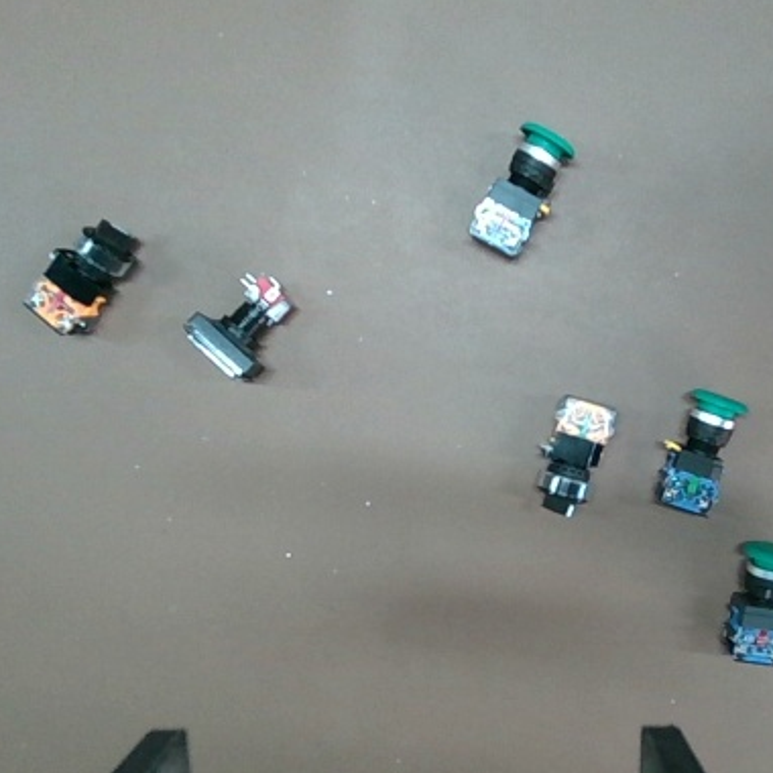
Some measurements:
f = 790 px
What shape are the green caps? round, like mushroom heads
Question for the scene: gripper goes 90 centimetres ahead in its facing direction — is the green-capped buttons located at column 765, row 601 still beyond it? Nope
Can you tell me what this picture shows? Six small push-button or switch components, three of them with green caps, lie scattered on a plain brownish-grey surface, with two dark gripper tips at the bottom edge.
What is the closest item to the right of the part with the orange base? a dark part with a wide rectangular head
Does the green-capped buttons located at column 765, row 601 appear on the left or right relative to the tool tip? Confirmed: right.
